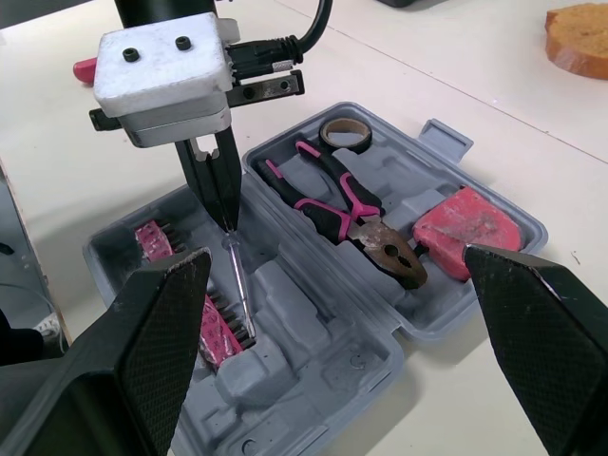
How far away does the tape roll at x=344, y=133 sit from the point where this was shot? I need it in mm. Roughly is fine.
319 millimeters
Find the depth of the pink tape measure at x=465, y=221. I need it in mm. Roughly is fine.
237 millimeters
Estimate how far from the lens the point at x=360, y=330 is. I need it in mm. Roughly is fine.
209 millimeters
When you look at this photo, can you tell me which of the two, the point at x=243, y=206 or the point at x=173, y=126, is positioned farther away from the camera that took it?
the point at x=243, y=206
